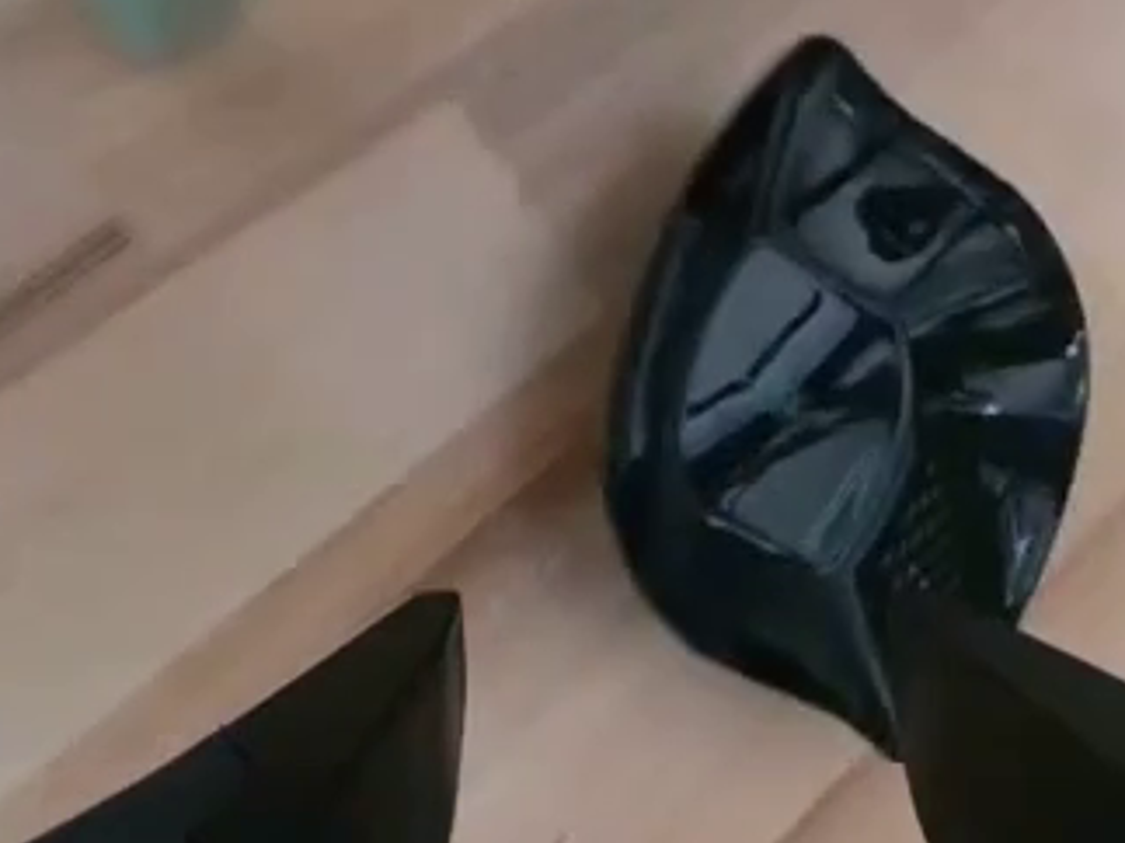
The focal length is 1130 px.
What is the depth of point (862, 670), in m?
0.177
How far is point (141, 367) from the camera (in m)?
0.155
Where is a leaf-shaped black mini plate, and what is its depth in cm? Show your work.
Location: (855, 377)
Opposite edges: (718, 659), (977, 162)
Span in the image = sqrt((977 - 718)^2 + (659 - 162)^2) = 560 px
True span: about 8.7 cm
Distance from the camera = focal length * true span / span in the image = 1130 * 8.7 / 560 = 17.6 cm
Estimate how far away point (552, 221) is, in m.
0.177
